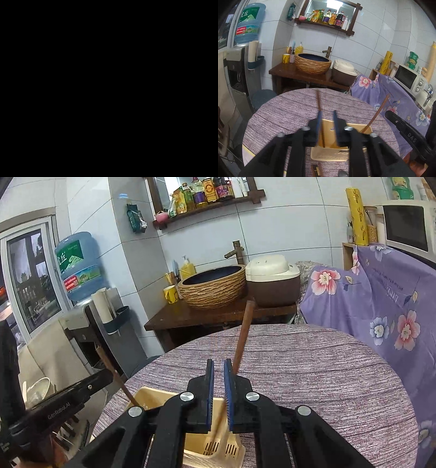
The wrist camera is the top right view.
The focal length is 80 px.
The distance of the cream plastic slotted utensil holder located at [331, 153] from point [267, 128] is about 25.7 cm.
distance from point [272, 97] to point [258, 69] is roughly 34.3 cm
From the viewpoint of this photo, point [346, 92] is 80.6 cm away.
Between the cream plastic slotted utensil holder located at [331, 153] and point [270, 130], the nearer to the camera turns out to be the cream plastic slotted utensil holder located at [331, 153].
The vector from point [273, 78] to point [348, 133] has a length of 92.5 cm.
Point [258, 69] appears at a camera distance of 62.1 cm.
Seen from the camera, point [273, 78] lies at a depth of 75.4 cm.
